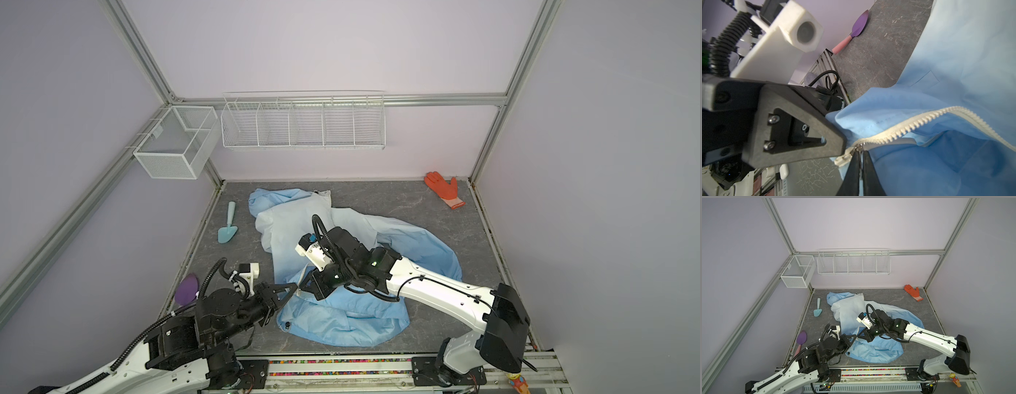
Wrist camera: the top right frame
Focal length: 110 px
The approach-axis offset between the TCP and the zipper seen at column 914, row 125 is 5 mm.
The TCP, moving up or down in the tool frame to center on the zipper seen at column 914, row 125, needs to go 28 mm up.
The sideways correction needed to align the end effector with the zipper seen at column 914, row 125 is 43 mm right.
